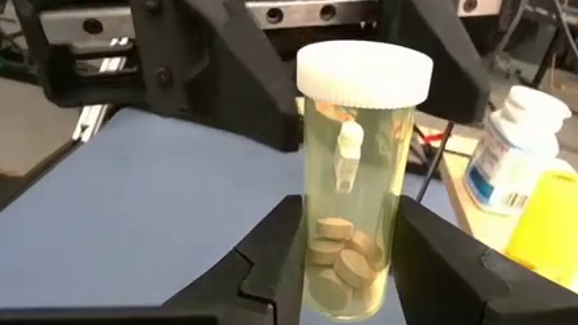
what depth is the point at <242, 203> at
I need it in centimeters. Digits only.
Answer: 49.3
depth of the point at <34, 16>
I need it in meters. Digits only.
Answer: 0.138
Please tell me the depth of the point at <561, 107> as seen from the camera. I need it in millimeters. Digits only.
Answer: 274
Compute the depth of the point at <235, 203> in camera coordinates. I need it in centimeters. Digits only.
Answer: 49.1
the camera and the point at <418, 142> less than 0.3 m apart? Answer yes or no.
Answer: no
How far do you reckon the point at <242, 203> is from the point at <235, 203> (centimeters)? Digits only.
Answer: 0.7
